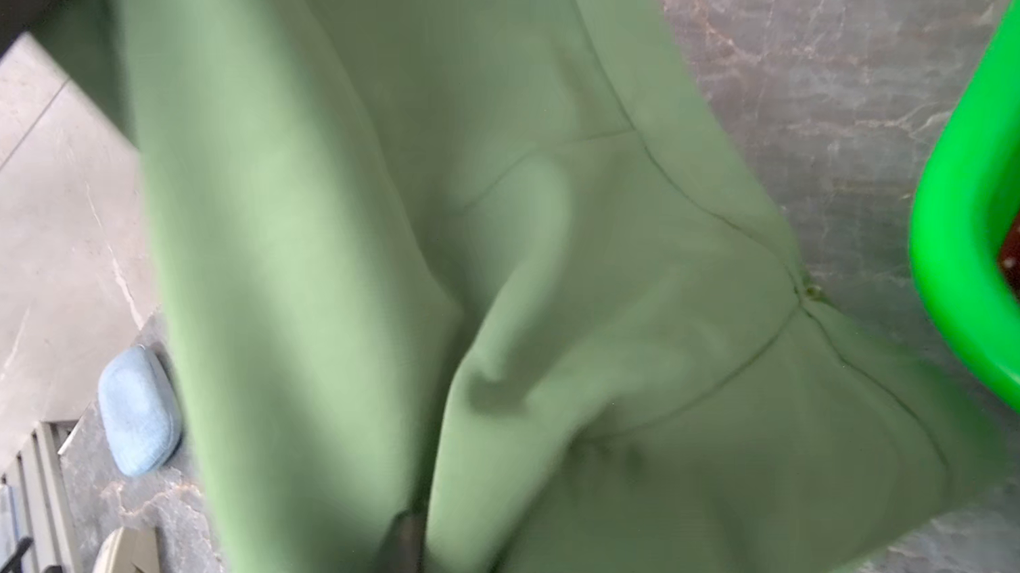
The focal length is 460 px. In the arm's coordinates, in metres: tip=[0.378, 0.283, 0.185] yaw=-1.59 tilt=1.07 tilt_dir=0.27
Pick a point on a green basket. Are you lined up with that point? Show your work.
Green basket: pixel (993, 144)
Going straight down, the gripper lands at: (465, 535)
Gap right in the image ≈ 0.146 m
Gap up in the image ≈ 0.101 m
Image right, in the arm's axes = (cos(yaw), sin(yaw)) = (cos(-1.59), sin(-1.59)) = (-0.019, -1.000)
Image up, in the arm's axes = (-sin(yaw), cos(yaw)) = (1.000, -0.019)
Move = gap right × image right + gap up × image up = 0.146 × (-0.019, -1.000) + 0.101 × (1.000, -0.019) = (0.098, -0.148) m
Target = tip + move = (0.378, 0.283) + (0.098, -0.148) = (0.476, 0.135) m
Distance to move = √(0.098² + (-0.148)²) = 0.178 m
Lined up (within 0.02 m)? 0.178 ≥ 0.02, so no
